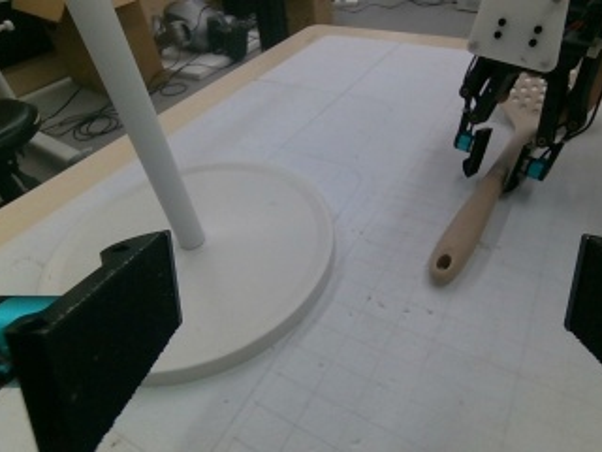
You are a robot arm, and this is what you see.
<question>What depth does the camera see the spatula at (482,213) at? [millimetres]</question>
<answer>293</answer>
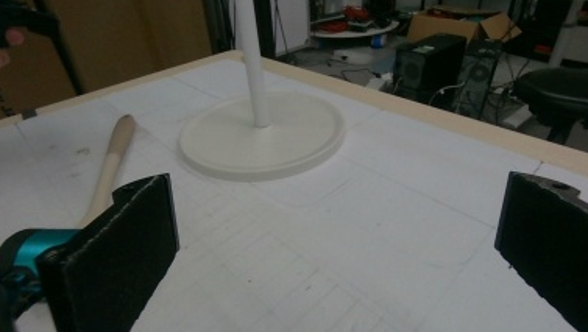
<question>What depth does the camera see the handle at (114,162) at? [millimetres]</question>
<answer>391</answer>
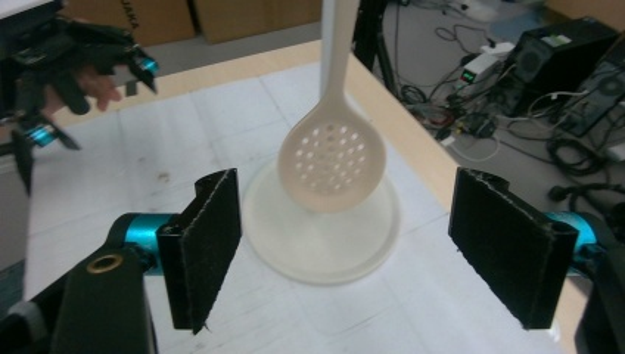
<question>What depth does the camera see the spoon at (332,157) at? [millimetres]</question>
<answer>305</answer>
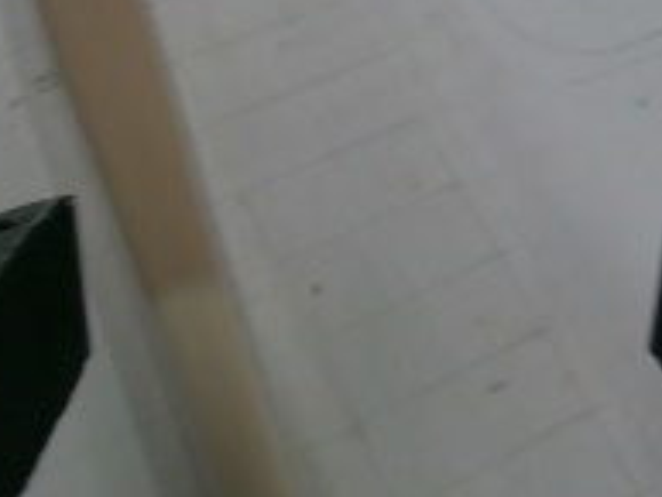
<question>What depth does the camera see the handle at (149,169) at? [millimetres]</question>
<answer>157</answer>
